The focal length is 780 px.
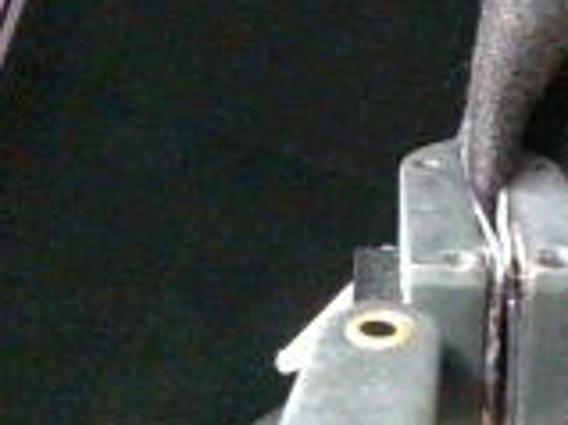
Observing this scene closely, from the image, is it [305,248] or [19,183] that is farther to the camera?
[305,248]

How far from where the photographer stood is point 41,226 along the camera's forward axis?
126.1 cm

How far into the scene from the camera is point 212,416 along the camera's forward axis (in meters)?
1.449

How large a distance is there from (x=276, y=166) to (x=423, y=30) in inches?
13.22

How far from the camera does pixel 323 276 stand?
1.400 m

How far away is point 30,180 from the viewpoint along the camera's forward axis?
1230mm

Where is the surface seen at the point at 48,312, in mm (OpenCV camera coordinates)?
(-364, 155, 1313)

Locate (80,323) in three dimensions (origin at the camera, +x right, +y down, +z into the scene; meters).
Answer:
(-0.319, 0.175, 1.332)

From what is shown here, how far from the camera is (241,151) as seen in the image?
1.286m

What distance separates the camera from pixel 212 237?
1327mm

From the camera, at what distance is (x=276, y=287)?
4.551ft

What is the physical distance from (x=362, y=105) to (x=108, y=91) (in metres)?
0.403

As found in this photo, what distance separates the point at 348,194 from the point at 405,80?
8.71 inches

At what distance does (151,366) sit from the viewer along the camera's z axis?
138.9 cm

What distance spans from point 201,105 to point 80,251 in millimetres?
298

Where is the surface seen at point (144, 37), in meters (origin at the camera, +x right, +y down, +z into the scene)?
(-0.203, -0.263, 1.190)

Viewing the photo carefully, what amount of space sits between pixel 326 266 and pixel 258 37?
422mm

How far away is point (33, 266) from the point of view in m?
1.280

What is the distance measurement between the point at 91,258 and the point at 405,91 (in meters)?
0.578
